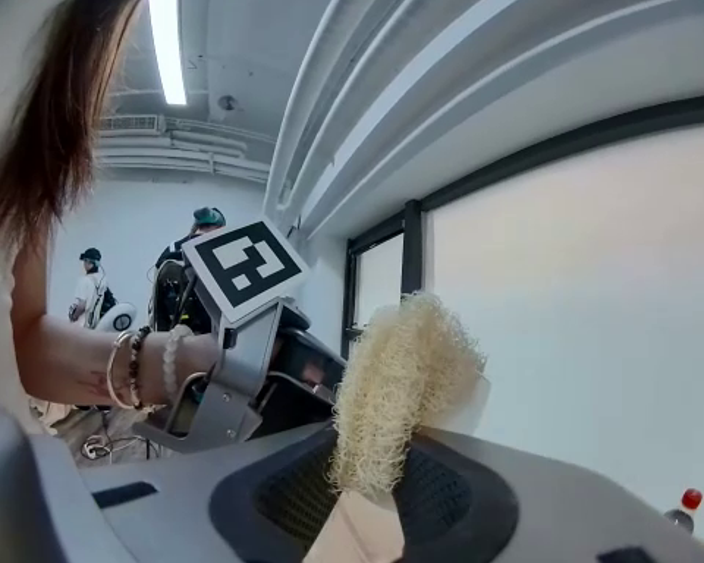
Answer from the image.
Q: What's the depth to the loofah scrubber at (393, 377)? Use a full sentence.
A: The z-distance from the camera to the loofah scrubber at (393, 377) is 3.5 in.
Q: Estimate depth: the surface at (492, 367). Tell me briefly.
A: The surface at (492, 367) is at a depth of 29.9 in.
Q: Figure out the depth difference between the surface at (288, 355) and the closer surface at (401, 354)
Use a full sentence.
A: The distance from the camera to the surface at (288, 355) minus the distance to the surface at (401, 354) comes out to 1.9 in.
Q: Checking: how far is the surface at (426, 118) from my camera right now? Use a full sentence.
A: The camera sees the surface at (426, 118) at a depth of 32.6 in.
